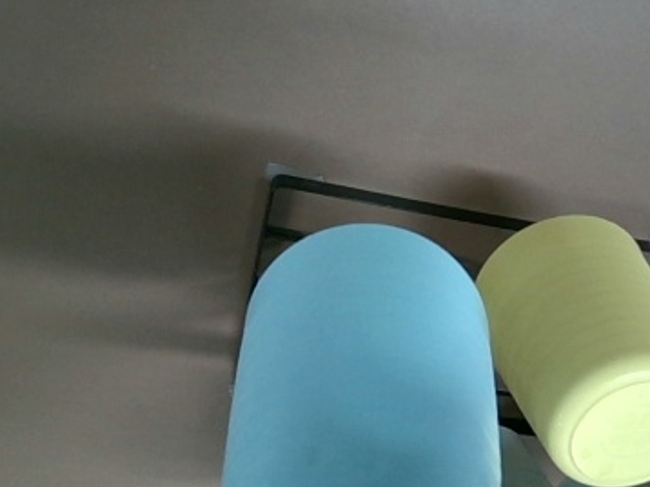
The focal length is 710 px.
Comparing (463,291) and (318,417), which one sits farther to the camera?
(463,291)

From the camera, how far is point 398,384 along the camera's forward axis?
0.454 feet

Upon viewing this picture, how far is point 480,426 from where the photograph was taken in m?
0.14

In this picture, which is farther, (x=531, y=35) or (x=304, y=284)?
(x=531, y=35)

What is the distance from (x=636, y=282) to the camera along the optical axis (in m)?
0.23

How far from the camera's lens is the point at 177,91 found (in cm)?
32.3

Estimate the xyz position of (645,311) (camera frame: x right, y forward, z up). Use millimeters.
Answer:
(104, 217, -22)

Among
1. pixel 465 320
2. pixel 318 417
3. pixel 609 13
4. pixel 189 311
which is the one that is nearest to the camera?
pixel 318 417

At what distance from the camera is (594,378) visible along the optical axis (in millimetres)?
208

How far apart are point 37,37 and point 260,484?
24.7 centimetres

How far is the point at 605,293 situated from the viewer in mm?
223

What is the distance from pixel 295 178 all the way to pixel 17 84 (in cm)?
12.4

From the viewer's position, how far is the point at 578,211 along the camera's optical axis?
0.36 m

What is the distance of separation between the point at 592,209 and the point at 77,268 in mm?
264

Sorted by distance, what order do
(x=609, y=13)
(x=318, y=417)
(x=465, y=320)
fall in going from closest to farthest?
(x=318, y=417), (x=465, y=320), (x=609, y=13)

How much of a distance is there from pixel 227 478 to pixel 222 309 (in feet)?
0.77

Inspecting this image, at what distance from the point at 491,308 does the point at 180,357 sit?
18.9 cm

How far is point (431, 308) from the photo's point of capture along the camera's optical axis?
159 millimetres

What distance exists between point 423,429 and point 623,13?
10.51 inches

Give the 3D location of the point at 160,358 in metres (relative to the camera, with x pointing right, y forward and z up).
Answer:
(-0.085, 0.382, -0.061)

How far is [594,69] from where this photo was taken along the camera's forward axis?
33.1 cm

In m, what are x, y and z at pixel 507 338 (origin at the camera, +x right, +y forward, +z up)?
(0.065, 0.244, -0.034)

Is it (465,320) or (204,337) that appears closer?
(465,320)
